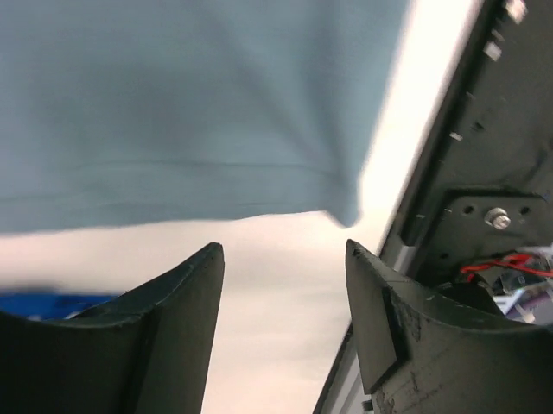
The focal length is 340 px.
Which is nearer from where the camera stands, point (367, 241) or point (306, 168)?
point (306, 168)

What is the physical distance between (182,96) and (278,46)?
0.161ft

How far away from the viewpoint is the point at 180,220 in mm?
198

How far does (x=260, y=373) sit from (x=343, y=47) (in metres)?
0.29

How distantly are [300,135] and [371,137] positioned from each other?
0.130 feet

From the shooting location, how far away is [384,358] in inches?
3.55

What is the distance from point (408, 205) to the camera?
215mm

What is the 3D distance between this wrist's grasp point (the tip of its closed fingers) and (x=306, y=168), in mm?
58

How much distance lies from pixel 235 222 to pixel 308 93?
0.09 meters

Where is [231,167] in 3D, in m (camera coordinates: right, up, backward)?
(-0.027, 0.021, -0.181)

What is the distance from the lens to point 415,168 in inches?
7.81

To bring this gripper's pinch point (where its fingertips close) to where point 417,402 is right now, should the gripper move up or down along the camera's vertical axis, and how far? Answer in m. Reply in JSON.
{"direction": "down", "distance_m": 0.023}

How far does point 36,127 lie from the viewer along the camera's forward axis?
0.509 ft

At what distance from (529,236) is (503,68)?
5.16 inches

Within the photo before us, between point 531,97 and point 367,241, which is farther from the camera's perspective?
point 367,241

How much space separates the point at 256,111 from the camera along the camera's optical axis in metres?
0.17

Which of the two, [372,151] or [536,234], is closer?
[372,151]

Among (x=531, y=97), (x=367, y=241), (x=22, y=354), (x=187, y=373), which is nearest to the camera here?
(x=22, y=354)

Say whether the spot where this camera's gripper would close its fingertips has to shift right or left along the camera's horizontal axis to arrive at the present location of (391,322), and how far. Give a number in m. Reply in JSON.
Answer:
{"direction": "right", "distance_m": 0.027}

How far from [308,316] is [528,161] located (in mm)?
186

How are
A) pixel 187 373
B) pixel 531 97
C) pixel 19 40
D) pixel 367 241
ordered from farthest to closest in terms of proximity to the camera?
1. pixel 367 241
2. pixel 531 97
3. pixel 19 40
4. pixel 187 373

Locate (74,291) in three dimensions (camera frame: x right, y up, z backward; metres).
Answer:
(-0.137, -0.056, -0.222)

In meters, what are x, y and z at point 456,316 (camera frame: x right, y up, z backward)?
(0.036, -0.023, -0.069)

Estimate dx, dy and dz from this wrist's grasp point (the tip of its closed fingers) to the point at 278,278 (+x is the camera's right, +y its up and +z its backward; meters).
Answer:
(-0.003, -0.031, -0.091)

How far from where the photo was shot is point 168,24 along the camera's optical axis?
13.8cm

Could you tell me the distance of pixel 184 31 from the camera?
0.14 m

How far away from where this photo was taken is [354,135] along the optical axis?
17.9cm
